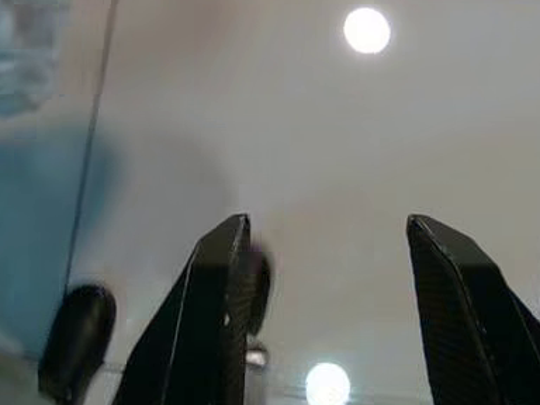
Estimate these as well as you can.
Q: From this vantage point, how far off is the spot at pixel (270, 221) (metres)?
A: 0.705 m
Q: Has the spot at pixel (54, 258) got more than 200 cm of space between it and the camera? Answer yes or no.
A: no
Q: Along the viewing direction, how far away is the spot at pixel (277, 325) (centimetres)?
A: 70.5 cm
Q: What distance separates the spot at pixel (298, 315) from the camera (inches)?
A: 27.7 in
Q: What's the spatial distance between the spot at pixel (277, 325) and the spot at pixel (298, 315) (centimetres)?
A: 2.8 cm
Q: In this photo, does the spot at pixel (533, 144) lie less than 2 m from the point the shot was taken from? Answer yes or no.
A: yes
